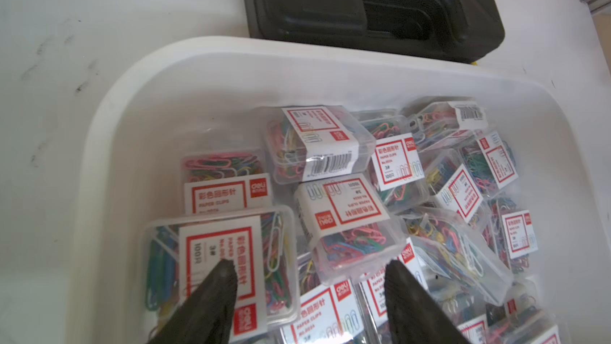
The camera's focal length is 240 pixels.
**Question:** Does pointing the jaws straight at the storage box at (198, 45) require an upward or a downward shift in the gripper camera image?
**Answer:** up

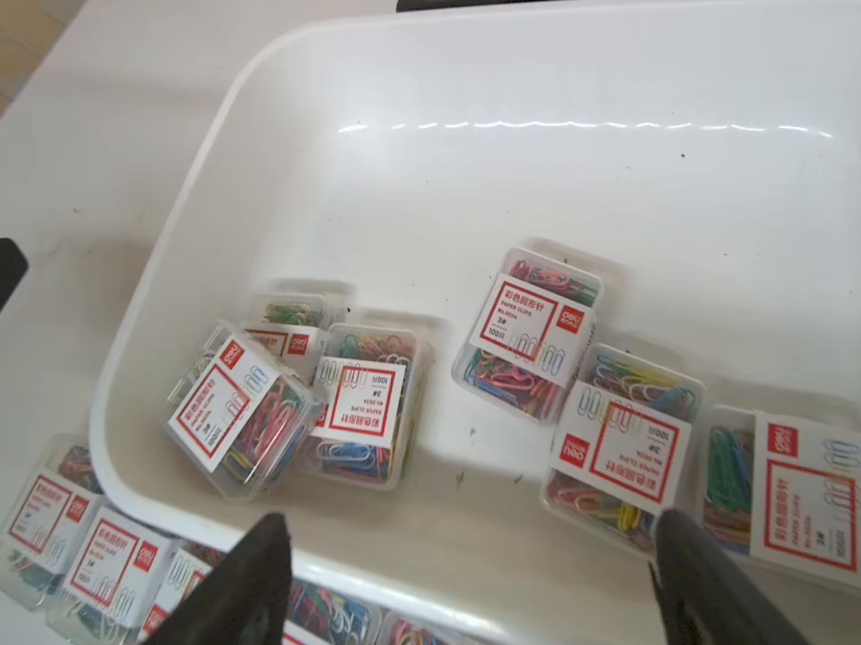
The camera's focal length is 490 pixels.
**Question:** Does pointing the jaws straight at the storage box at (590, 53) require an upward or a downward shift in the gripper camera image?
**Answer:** up

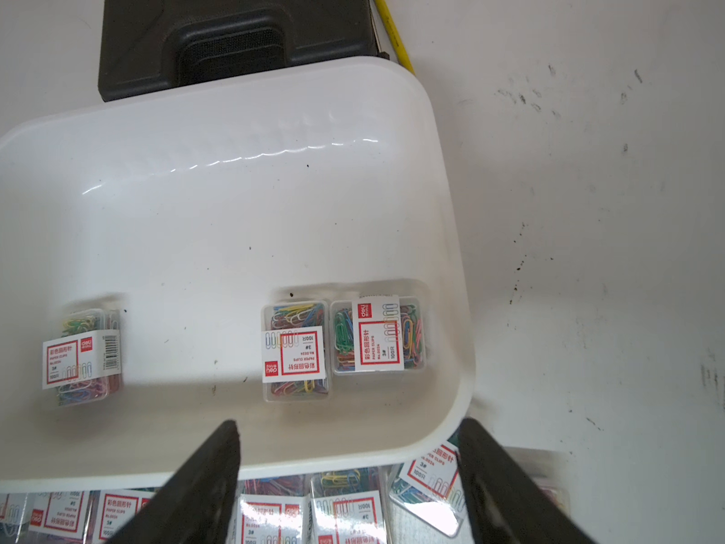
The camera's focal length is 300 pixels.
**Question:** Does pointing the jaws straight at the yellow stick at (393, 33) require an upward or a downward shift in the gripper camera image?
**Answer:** up

